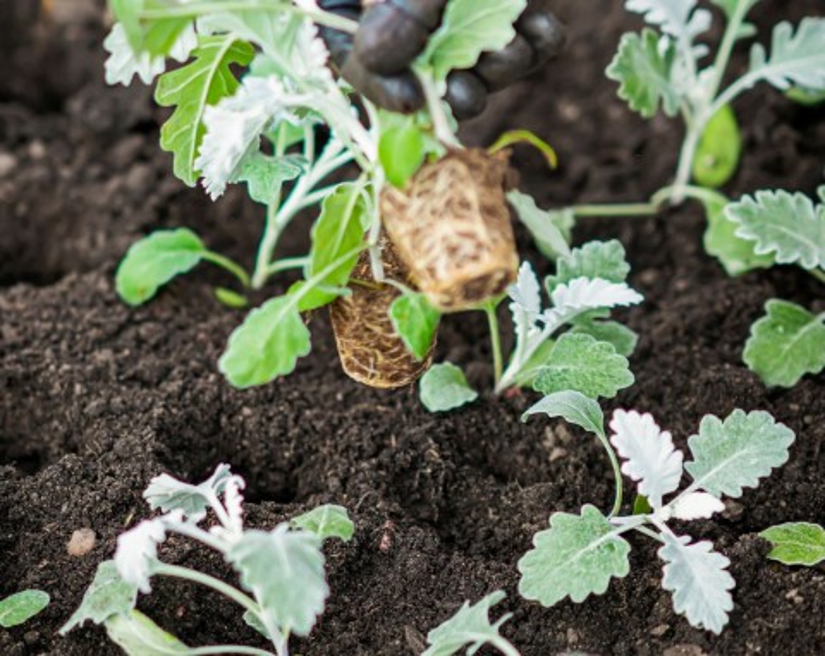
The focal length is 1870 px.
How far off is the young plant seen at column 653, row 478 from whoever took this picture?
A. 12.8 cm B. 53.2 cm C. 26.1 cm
B.
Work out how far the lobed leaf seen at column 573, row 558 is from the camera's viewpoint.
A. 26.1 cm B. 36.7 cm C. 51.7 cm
C.
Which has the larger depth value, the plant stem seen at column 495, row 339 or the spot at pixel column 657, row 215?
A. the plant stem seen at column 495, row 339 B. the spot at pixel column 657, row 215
B.
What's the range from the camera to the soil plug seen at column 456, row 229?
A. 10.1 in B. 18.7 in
B.
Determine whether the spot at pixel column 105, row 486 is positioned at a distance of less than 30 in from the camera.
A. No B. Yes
B.
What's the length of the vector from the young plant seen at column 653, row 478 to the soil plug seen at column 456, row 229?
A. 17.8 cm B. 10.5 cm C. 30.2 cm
B.
